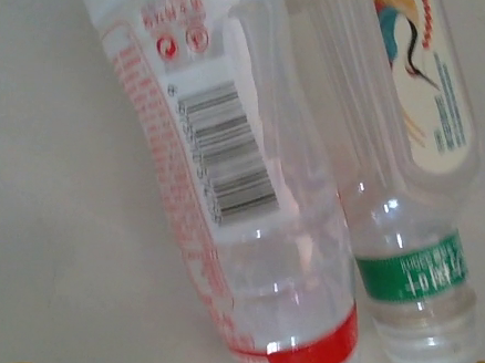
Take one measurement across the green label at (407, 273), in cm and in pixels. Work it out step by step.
True size ≈ 3.7 cm
Edge pixels: (364, 285), (464, 259)
Size in pixels = √((464 − 364)² + (285 − 259)²) = 103 px
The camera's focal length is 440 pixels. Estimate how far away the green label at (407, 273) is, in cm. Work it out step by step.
Distance from the camera = focal length × true size ÷ size in pixels = 440 × 3.7 ÷ 103 = 15.8 cm
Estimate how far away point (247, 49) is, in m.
0.111
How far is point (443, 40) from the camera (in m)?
0.144
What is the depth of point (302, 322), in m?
0.127
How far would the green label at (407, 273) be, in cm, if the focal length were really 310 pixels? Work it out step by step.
Distance from the camera = focal length × true size ÷ size in pixels = 310 × 3.7 ÷ 103 = 11.1 cm
